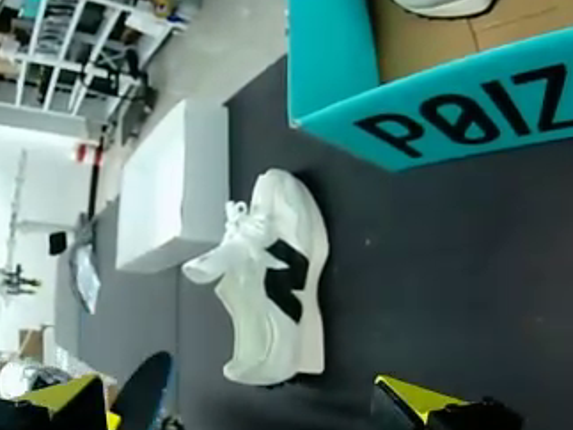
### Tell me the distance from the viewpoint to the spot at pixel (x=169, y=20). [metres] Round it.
Around 3.11 metres

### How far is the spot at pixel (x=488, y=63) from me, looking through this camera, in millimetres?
Around 203 millimetres

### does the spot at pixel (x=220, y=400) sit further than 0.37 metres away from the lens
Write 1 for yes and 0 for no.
1

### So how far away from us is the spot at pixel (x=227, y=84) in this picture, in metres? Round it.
Around 2.39 metres

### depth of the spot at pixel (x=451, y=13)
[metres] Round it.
Around 0.36 metres

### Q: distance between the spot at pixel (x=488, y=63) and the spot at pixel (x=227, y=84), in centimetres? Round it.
Around 238 centimetres

